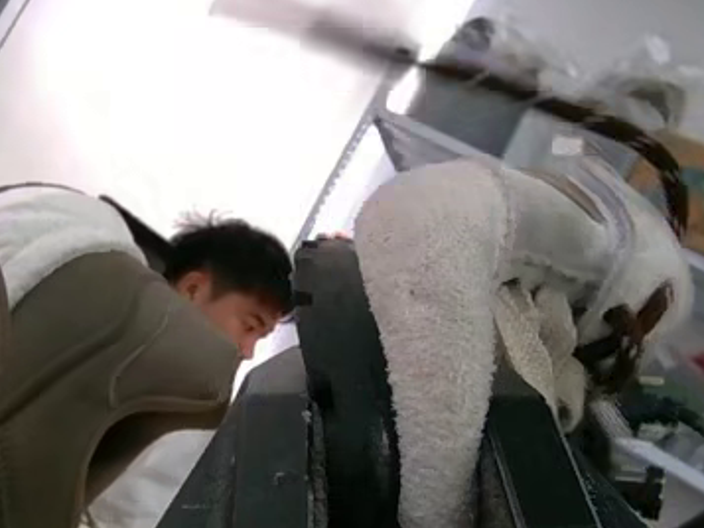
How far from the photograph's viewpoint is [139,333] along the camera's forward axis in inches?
9.94

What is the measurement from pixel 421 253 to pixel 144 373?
18.5 cm

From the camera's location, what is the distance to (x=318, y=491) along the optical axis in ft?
0.209

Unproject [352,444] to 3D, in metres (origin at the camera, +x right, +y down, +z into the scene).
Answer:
(0.000, 0.017, 0.071)

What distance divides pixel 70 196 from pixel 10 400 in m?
0.084

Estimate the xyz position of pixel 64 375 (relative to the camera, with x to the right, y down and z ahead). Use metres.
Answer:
(-0.091, 0.035, 0.238)

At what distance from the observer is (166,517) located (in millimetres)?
63

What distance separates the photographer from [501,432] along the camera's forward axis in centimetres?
7.0

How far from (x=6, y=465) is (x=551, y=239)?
0.184 metres

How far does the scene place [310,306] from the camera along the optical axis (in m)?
0.087

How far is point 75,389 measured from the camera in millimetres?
238

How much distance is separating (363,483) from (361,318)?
0.062 feet

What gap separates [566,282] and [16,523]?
0.611 ft

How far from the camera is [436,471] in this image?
0.224 ft

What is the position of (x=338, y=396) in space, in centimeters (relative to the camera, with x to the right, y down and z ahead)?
(-0.1, 1.3, 7.4)

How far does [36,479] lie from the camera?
22.9 cm

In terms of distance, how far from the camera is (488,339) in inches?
3.03
